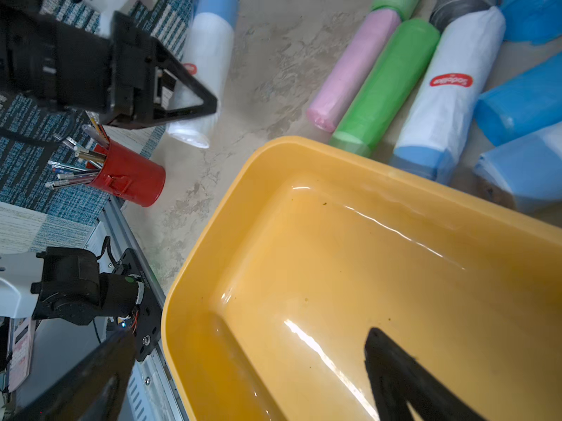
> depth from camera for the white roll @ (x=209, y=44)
About 241 millimetres from the camera.
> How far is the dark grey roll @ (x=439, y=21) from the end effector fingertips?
Something like 321 millimetres.
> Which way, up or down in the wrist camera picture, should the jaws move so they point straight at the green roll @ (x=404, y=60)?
Looks like up.
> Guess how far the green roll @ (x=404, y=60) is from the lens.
Roughly 229 millimetres from the viewpoint.
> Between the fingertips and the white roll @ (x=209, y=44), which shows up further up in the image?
The white roll @ (x=209, y=44) is further up in the image.
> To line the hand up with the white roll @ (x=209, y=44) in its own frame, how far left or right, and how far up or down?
Go 42 millimetres left and 120 millimetres up.
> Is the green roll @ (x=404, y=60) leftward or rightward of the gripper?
For the green roll @ (x=404, y=60), it's right.
